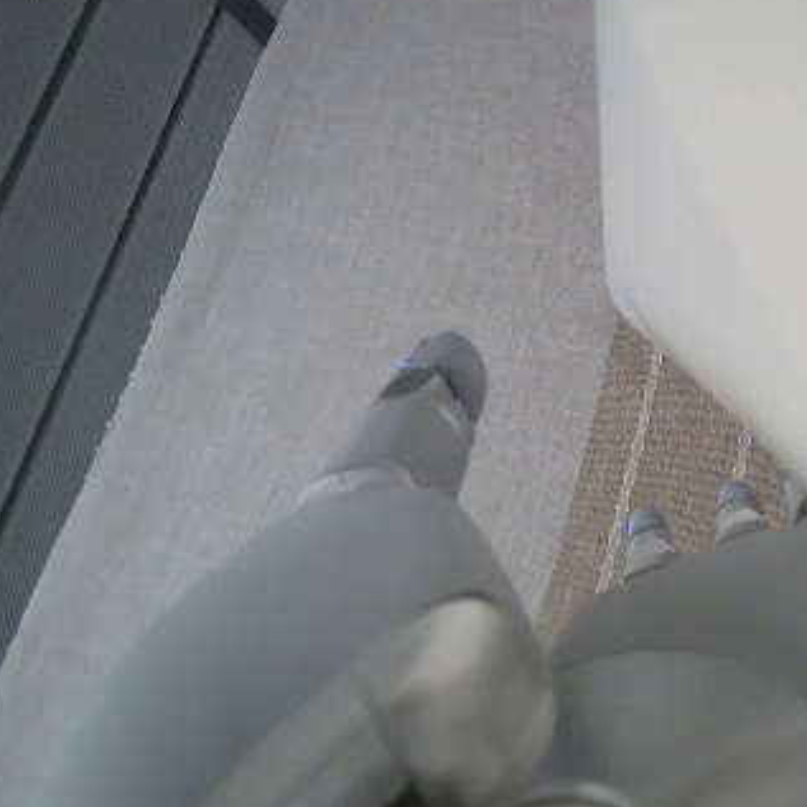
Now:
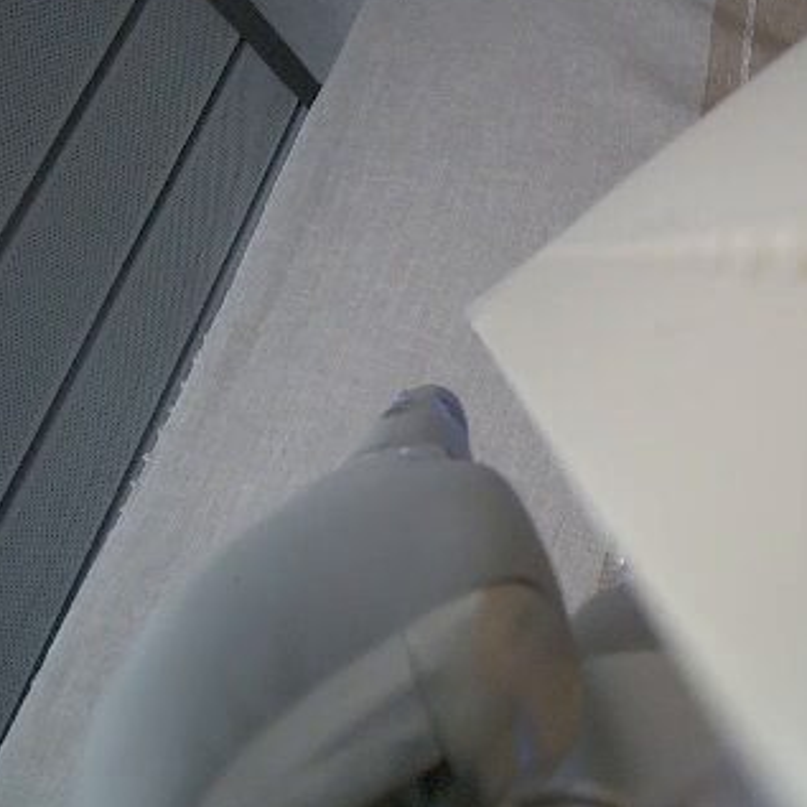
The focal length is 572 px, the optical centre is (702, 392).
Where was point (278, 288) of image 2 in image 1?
[233, 246]
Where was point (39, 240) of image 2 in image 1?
[24, 218]
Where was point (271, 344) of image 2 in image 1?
[227, 304]
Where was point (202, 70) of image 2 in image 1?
[178, 38]
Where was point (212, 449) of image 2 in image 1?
[172, 412]
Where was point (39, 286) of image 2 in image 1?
[28, 265]
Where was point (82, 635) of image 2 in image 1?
[53, 600]
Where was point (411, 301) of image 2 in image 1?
[366, 252]
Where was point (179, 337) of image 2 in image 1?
hidden
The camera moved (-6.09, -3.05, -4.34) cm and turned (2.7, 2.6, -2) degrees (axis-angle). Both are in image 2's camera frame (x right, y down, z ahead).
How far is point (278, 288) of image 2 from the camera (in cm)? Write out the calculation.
Same point in image 1: (233, 246)
Lens distortion: small, but non-square pixels can throw off triangulation
Depth: about 70.9 cm
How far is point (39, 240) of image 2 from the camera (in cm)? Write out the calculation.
Same point in image 1: (24, 218)
Lens distortion: small, but non-square pixels can throw off triangulation
Depth: about 103.5 cm
